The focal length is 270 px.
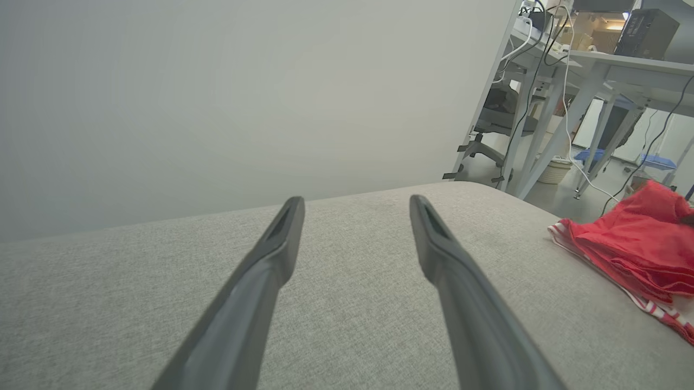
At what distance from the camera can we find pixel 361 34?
458mm

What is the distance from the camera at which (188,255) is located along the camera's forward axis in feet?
0.685

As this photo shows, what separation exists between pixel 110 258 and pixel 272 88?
1.068 feet

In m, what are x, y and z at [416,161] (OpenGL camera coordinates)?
(0.181, 0.064, -0.677)

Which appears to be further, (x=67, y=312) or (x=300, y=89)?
(x=300, y=89)

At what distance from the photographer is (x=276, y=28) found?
1.288 ft

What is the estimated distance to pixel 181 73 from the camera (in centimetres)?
36.4

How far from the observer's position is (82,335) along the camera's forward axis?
5.36 inches

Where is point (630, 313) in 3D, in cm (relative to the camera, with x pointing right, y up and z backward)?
(29.6, -13.3, -25.4)

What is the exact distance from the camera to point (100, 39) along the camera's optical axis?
30.7cm

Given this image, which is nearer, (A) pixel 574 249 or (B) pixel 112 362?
(B) pixel 112 362

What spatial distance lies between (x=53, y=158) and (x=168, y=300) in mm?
344

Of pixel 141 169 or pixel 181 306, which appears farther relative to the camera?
pixel 141 169

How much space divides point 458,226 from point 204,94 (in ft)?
1.352

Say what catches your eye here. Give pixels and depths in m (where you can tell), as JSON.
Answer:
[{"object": "garment", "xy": [634, 244]}, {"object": "plain wall", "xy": [216, 81], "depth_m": 0.388}]

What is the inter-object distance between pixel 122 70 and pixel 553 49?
1302mm

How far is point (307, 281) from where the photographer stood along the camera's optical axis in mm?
205

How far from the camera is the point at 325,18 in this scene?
0.418m
